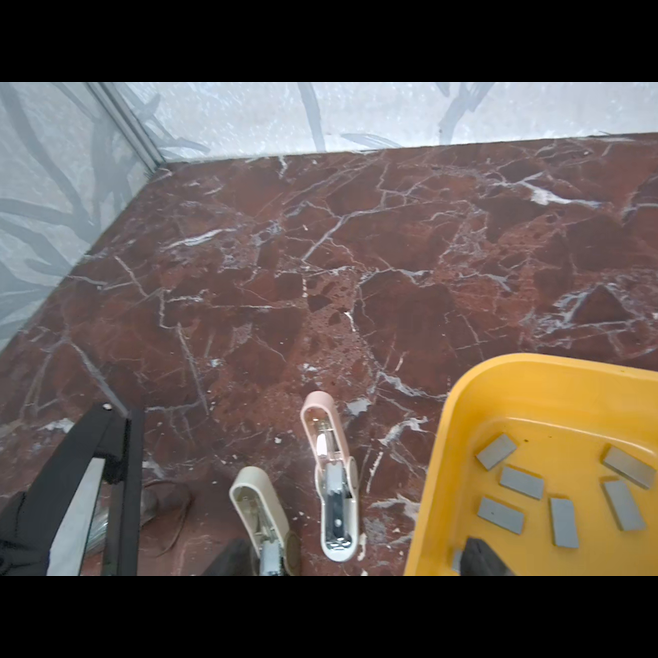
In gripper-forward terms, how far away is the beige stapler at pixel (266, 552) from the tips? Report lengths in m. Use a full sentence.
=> Depth-wise, along the approach, the beige stapler at pixel (266, 552) lies in front of the fingers by 0.097 m.
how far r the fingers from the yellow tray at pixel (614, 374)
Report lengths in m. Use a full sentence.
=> Measured at the fingertips, my distance to the yellow tray at pixel (614, 374) is 0.190 m.
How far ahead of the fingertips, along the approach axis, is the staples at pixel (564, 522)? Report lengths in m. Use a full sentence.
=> Only counting the approach direction, the staples at pixel (564, 522) are forward of the fingertip plane by 0.086 m.
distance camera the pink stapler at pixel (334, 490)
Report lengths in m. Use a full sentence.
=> The pink stapler at pixel (334, 490) has a depth from the camera of 0.254 m.
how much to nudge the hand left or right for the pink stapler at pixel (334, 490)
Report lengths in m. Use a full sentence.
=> The lateral offset of the pink stapler at pixel (334, 490) from the gripper fingertips is 0.011 m left.
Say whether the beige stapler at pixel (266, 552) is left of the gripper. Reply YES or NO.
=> YES
